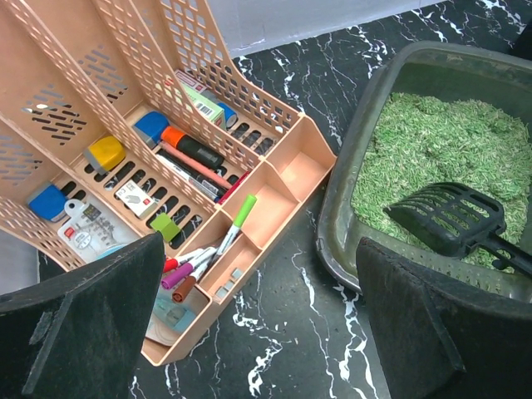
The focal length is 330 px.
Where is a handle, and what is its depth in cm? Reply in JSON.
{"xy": [519, 259], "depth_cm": 34.0}
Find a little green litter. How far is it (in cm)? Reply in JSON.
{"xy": [429, 140], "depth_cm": 45.7}
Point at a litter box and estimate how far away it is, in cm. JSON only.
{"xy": [451, 72], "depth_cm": 45.0}
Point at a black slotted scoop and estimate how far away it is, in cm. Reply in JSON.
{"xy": [451, 216], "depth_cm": 37.6}
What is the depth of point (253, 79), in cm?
55.6
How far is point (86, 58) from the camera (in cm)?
41.1
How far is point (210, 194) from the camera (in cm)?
45.7
